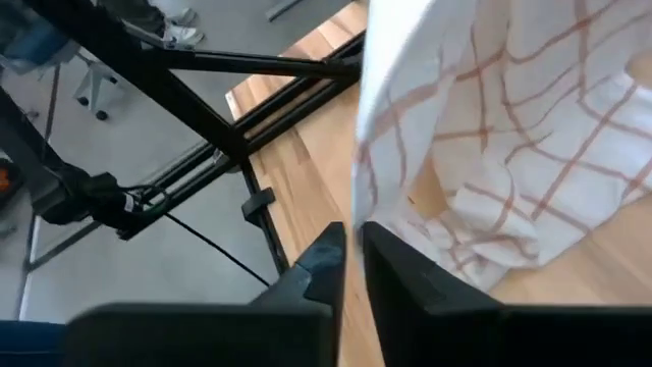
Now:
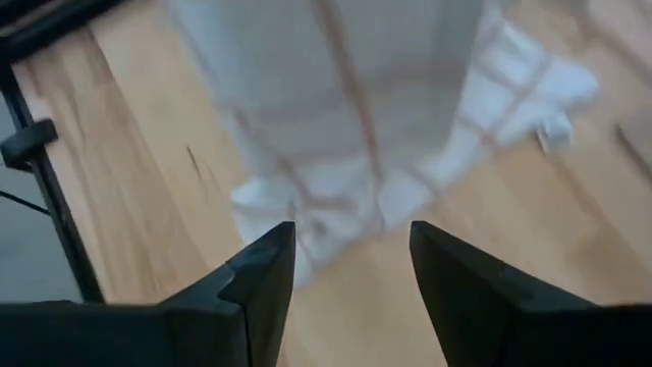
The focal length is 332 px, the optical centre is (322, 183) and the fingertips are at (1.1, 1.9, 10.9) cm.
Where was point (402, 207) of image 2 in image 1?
[558, 244]
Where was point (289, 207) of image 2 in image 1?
[451, 244]
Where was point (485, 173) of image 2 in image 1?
[635, 214]
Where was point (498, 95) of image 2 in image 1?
[640, 146]
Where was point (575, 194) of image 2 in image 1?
out of view
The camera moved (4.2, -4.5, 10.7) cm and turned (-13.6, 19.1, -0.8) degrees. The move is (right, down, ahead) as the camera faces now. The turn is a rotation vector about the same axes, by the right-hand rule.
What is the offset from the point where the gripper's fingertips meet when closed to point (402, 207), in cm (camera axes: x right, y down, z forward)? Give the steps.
In image 1: (558, 244)
Lens distortion: small
Corrected for the turn = (558, 244) rotated by (13.6, -19.1, 0.8) degrees = (417, 163)
Shift in y = 163 − 207 = -44 px
Pixels from centre = 163 − 183 = -20 px
Depth = (focal length × move down − pixels from centre × move ahead) ÷ shift = (332 × (-4.5) − (-20) × 10.7) ÷ (-44) = (-1494 − (-214)) ÷ (-44) = -1280 ÷ (-44) = 29.1 cm
Right of the camera = (x − centre x) × depth ÷ focal length = (402 − 322) × 29.1 ÷ 332 = 7.0 cm
Down from the camera = (y − centre y) × depth ÷ focal length = (207 − 183) × 29.1 ÷ 332 = 2.1 cm
From the fingertips = (right, down, depth) − fingertips = (7.0, 2.1, 29.1) − (1.1, 1.9, 10.9) = (5.9, 0.2, 18.2) cm
Between the fingers? no
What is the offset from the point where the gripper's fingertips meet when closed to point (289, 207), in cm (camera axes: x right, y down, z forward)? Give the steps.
In image 1: (451, 244)
Lens distortion: small
Corrected for the turn = (451, 244) rotated by (13.6, -19.1, 0.8) degrees = (333, 163)
Shift in x = 333 − 289 = 44 px
Pixels from centre = 333 − 322 = 11 px
Depth = (focal length × move right − pixels from centre × move ahead) ÷ shift = (332 × 4.2 − 11 × 10.7) ÷ 44 = (1394.4 − 117.7) ÷ 44 = 1276.7 ÷ 44 = 29.0 cm
Right of the camera = (x − centre x) × depth ÷ focal length = (289 − 322) × 29.0 ÷ 332 = -2.9 cm
Down from the camera = (y − centre y) × depth ÷ focal length = (207 − 183) × 29.0 ÷ 332 = 2.1 cm
From the fingertips = (right, down, depth) − fingertips = (-2.9, 2.1, 29.0) − (1.1, 1.9, 10.9) = (-4.0, 0.2, 18.1) cm
Between the fingers? no
